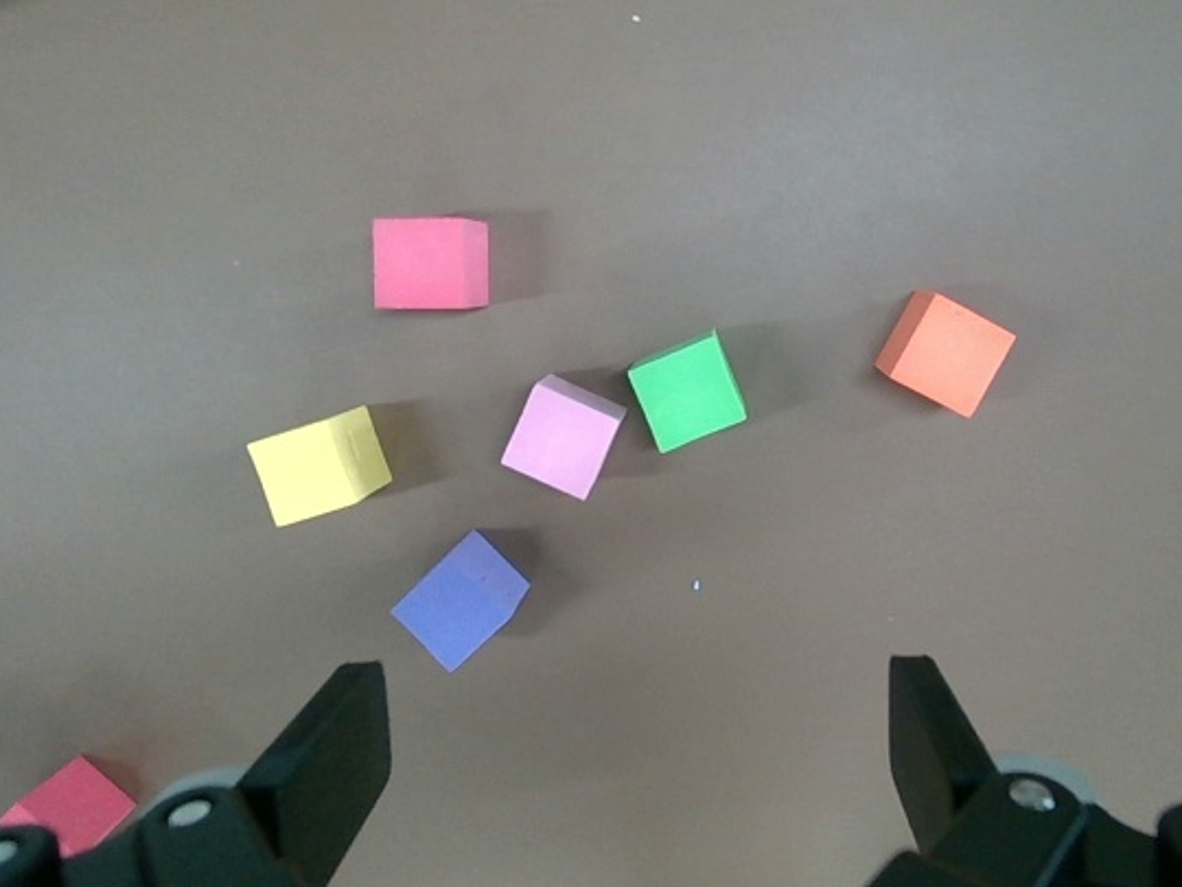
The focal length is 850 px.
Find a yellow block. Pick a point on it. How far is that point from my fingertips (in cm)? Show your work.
Where the fingertips would meet: pixel (639, 673), depth ≈ 16.4 cm
Yellow block: pixel (318, 469), depth ≈ 56.2 cm
Ahead = object depth − fingertip depth = 56.2 − 16.4 = 39.8 cm
Right of the fingertips ≈ -24.0 cm
Down from the fingertips ≈ 1.0 cm
Total distance = √(ahead² + right² + down²) = √(39.8² + (-24.0)² + 1.0²) = 46.5 cm
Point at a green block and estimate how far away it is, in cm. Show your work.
Position in the image: (686, 388)
Edges: (670, 348), (706, 435)
Size in pixels = √((706 − 670)² + (435 − 348)²) = 94 px
Actual size ≈ 6.2 cm
Depth = focal length × actual size ÷ size in pixels = 850 × 6.2 ÷ 94 = 56.1 cm
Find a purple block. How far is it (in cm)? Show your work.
Position in the image: (473, 592)
Edges: (422, 643), (504, 561)
Size in pixels = √((504 − 422)² + (643 − 561)²) = 116 px
Actual size ≈ 7.7 cm
Depth = focal length × actual size ÷ size in pixels = 850 × 7.7 ÷ 116 = 56.4 cm
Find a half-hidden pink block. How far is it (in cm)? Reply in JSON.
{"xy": [79, 800], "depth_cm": 63.9}
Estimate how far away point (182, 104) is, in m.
0.604
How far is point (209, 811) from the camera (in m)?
0.103
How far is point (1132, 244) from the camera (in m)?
0.588
